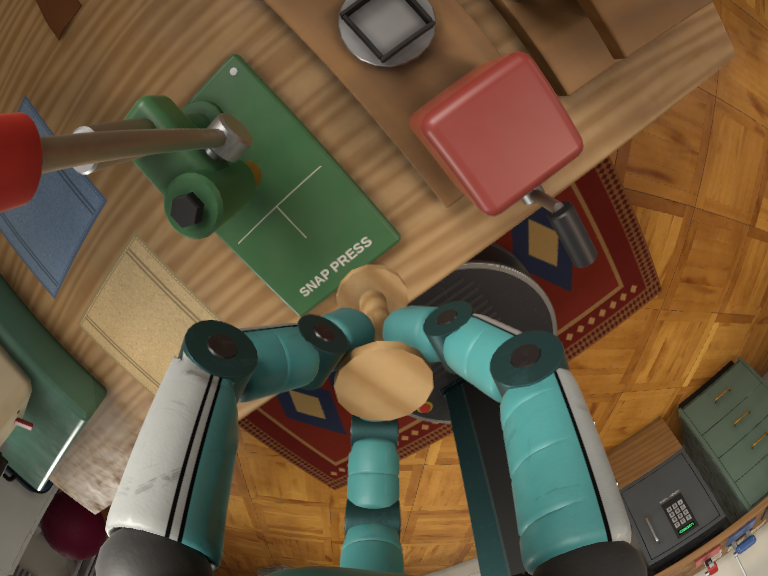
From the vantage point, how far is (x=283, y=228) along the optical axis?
27.6 centimetres

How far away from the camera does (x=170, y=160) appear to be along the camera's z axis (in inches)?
6.76

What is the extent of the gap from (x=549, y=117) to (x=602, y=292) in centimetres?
123.3

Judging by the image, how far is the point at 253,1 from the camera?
0.207 meters

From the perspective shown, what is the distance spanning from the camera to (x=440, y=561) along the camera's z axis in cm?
211.0

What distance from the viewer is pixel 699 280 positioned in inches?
46.09

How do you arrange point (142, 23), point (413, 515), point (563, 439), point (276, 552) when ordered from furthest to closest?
point (276, 552)
point (413, 515)
point (142, 23)
point (563, 439)

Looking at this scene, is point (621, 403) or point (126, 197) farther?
point (621, 403)

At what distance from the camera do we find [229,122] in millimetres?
175

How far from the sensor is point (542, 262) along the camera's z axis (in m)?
1.126

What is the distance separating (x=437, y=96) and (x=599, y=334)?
4.393ft

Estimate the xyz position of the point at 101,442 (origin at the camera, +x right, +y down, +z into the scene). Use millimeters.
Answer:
(-422, 231, 420)

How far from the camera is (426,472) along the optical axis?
158.9cm

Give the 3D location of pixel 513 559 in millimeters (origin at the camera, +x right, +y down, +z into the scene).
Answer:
(233, 488, 528)

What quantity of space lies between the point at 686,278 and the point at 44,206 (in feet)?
5.871

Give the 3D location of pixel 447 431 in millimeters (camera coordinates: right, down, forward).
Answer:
(260, 587, 1454)

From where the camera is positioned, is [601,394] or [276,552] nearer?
[601,394]

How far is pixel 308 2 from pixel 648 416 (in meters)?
2.093

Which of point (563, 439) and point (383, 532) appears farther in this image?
point (383, 532)

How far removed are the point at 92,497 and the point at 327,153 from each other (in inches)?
31.02

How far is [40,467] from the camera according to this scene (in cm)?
38.1

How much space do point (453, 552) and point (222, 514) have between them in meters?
2.669

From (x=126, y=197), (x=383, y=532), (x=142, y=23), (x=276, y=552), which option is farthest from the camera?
(x=276, y=552)
